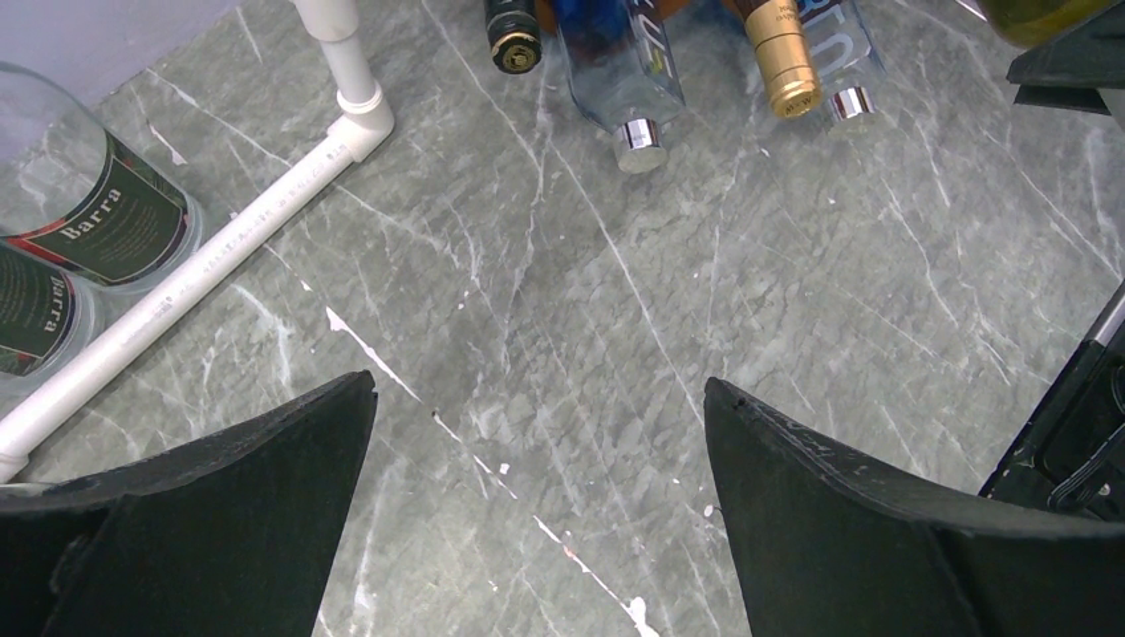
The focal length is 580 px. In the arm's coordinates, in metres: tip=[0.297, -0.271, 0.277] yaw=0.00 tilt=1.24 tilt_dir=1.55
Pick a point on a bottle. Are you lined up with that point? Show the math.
Bottle: pixel (626, 93)
Spot straight below the gripper: (537, 478)
Offset right in the picture: about 0.054 m
Offset up in the picture: about 0.235 m
Picture right, in the arm's axes = (cos(yaw), sin(yaw)) = (cos(0.00), sin(0.00)) = (1.000, 0.000)
Picture up, in the arm's axes = (-sin(yaw), cos(yaw)) = (0.000, 1.000)
Move = offset right * picture right + offset up * picture up = 0.054 * (1.000, 0.000) + 0.235 * (0.000, 1.000) = (0.054, 0.235) m
Target = tip + move = (0.297, -0.271) + (0.054, 0.235) = (0.351, -0.036) m
Length of the move = sqrt(0.054^2 + 0.235^2) = 0.241 m
Lined up (within 0.02 m)? 0.241 >= 0.02, so no
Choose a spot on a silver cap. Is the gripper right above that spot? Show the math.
Silver cap: pixel (642, 155)
Spot straight below the gripper: (537, 478)
Offset right in the picture: about 0.066 m
Offset up in the picture: about 0.202 m
Picture right, in the arm's axes = (cos(yaw), sin(yaw)) = (cos(0.00), sin(0.00)) = (1.000, 0.000)
Picture up, in the arm's axes = (-sin(yaw), cos(yaw)) = (0.000, 1.000)
Move = offset right * picture right + offset up * picture up = 0.066 * (1.000, 0.000) + 0.202 * (0.000, 1.000) = (0.066, 0.202) m
Target = tip + move = (0.297, -0.271) + (0.066, 0.202) = (0.363, -0.069) m
Length of the move = sqrt(0.066^2 + 0.202^2) = 0.213 m
Lined up (within 0.02 m)? 0.213 >= 0.02, so no
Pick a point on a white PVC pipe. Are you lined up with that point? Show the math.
White PVC pipe: pixel (33, 421)
Spot straight below the gripper: (537, 478)
Offset right in the picture: about -0.328 m
Offset up in the picture: about 0.029 m
Picture right, in the arm's axes = (cos(yaw), sin(yaw)) = (cos(0.00), sin(0.00)) = (1.000, 0.000)
Picture up, in the arm's axes = (-sin(yaw), cos(yaw)) = (0.000, 1.000)
Move = offset right * picture right + offset up * picture up = -0.328 * (1.000, 0.000) + 0.029 * (0.000, 1.000) = (-0.328, 0.029) m
Target = tip + move = (0.297, -0.271) + (-0.328, 0.029) = (-0.031, -0.242) m
Length of the move = sqrt((-0.328)^2 + 0.029^2) = 0.329 m
Lined up (within 0.02 m)? 0.329 >= 0.02, so no
